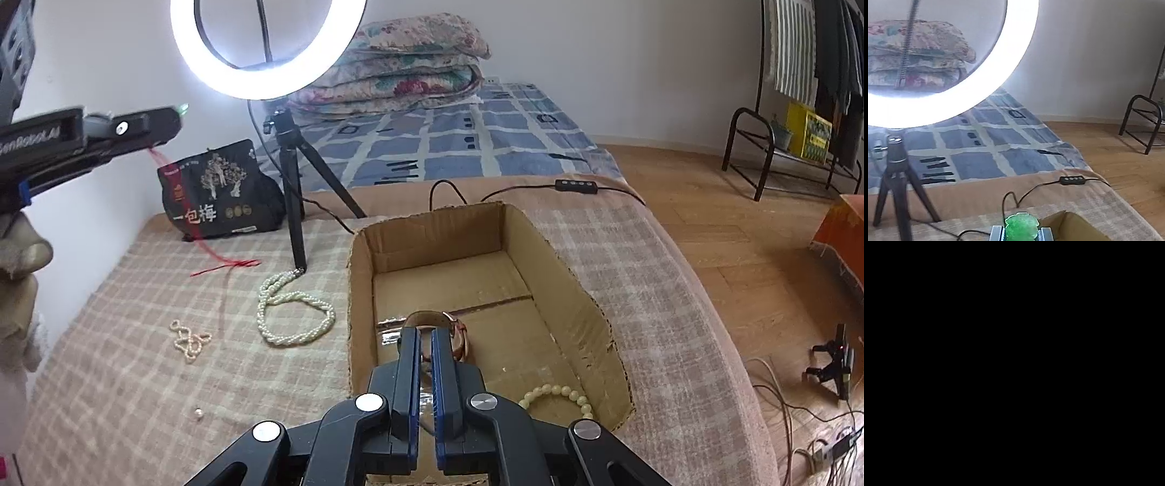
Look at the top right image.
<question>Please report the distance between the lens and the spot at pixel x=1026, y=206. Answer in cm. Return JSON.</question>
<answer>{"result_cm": 47.9}</answer>
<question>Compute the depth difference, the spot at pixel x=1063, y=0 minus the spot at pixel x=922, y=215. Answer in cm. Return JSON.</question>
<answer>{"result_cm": 116.1}</answer>
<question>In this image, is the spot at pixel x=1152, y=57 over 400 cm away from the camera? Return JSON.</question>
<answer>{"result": false}</answer>
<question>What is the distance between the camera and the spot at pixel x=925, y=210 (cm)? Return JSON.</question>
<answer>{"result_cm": 41.8}</answer>
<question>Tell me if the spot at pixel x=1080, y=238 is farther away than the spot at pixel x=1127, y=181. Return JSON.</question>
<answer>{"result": false}</answer>
